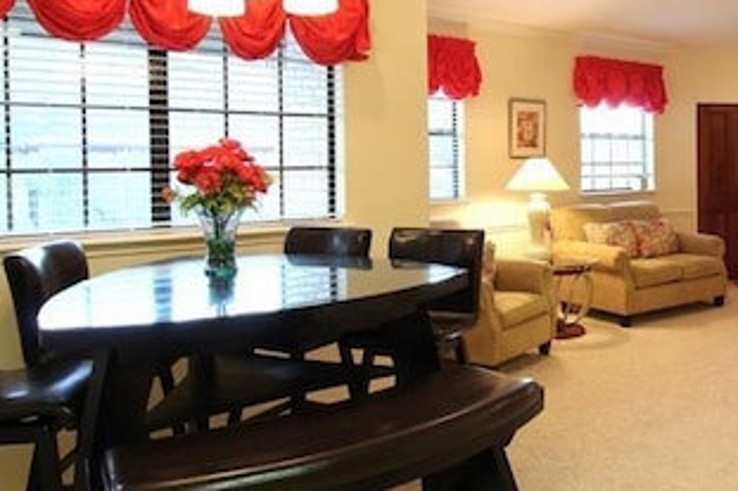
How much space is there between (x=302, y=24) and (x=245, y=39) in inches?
10.7

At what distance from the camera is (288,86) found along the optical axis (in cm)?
354

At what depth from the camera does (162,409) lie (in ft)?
8.05

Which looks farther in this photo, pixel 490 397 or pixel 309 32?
pixel 309 32

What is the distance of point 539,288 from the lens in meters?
4.63

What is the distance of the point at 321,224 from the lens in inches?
140

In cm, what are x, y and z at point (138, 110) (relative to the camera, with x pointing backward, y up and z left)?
(-321, 58, 94)

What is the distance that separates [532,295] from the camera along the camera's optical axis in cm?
457

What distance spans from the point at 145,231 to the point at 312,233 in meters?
0.68

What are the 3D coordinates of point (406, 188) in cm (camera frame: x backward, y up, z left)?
(-371, 30, -21)

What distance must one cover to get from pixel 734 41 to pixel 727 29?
0.60m

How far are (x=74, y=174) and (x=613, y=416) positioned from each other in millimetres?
2661

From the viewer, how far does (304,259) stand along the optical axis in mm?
2778

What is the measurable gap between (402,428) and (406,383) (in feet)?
1.18

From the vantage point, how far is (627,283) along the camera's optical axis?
5302mm

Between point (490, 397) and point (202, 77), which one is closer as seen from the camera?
point (490, 397)

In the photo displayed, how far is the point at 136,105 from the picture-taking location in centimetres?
320

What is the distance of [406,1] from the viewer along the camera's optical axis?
11.9ft

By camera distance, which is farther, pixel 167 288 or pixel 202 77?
pixel 202 77

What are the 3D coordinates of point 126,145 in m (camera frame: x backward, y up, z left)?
(-3.21, 0.42, 0.98)

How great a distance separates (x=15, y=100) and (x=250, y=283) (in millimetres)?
1439

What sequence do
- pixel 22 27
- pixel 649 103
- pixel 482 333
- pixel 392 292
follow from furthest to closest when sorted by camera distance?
pixel 649 103 > pixel 482 333 > pixel 22 27 > pixel 392 292

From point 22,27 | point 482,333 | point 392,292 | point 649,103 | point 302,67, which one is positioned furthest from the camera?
point 649,103
